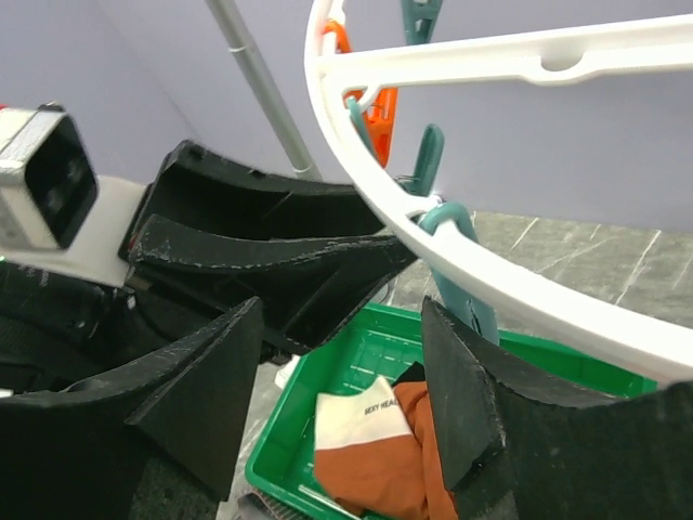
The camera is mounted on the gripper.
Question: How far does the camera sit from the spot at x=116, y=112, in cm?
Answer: The camera is 72.7 cm from the spot at x=116, y=112.

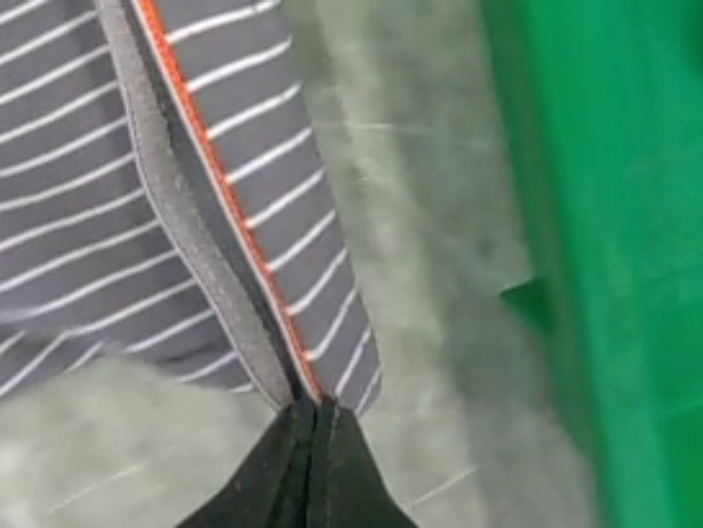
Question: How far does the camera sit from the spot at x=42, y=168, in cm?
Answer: The camera is 18.8 cm from the spot at x=42, y=168.

